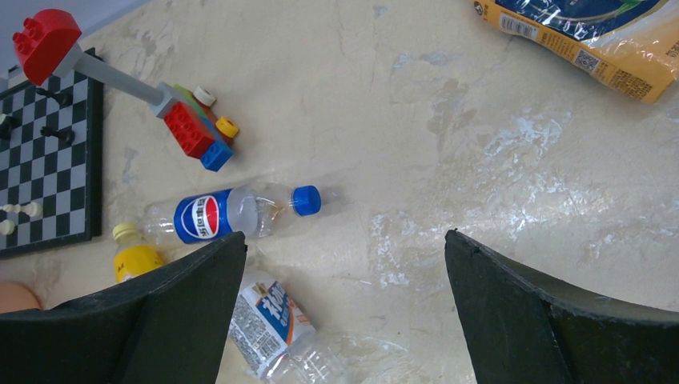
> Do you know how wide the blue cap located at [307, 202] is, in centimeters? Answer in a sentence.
The real-world width of the blue cap located at [307, 202] is close to 2.9 centimeters.
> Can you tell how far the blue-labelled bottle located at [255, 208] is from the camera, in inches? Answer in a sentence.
The camera sees the blue-labelled bottle located at [255, 208] at a depth of 14.0 inches.
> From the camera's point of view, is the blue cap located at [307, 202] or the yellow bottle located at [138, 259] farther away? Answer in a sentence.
Comparing how far the yellow bottle located at [138, 259] and the blue cap located at [307, 202] are from the camera, the farther is the yellow bottle.
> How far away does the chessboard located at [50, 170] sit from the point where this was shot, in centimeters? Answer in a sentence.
The distance between the lens and the chessboard located at [50, 170] is 56.4 centimeters.
